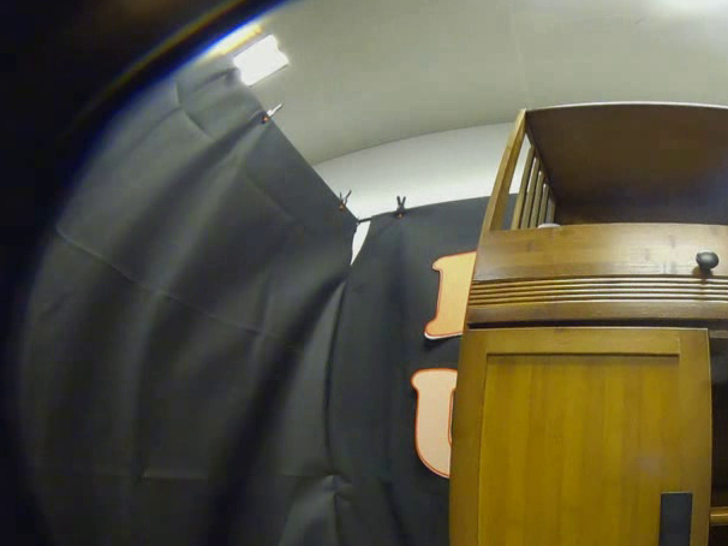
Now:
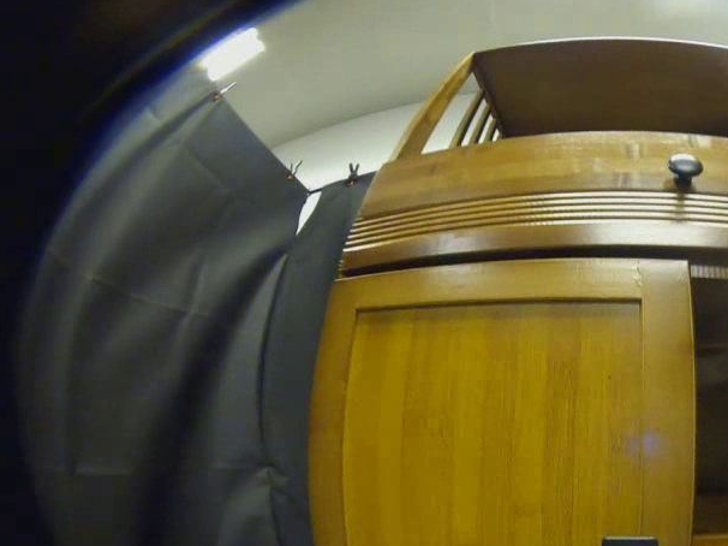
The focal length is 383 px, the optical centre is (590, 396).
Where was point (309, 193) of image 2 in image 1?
[358, 222]
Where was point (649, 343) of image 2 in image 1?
[684, 384]
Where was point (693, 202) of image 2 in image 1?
[711, 285]
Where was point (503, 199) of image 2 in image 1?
[586, 280]
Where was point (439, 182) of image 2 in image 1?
[536, 259]
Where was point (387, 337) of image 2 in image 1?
[513, 374]
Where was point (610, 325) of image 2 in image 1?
[661, 371]
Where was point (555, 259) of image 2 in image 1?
[623, 326]
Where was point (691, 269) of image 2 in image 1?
[710, 334]
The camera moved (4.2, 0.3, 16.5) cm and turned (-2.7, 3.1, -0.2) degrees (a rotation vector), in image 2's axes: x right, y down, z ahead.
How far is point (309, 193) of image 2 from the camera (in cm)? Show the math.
Match in image 1: (358, 222)
Lens distortion: too large to triangulate
Estimated depth: about 91.4 cm
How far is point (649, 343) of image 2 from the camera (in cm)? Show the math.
Match in image 1: (684, 384)
Lens distortion: too large to triangulate
Estimated depth: about 24.6 cm
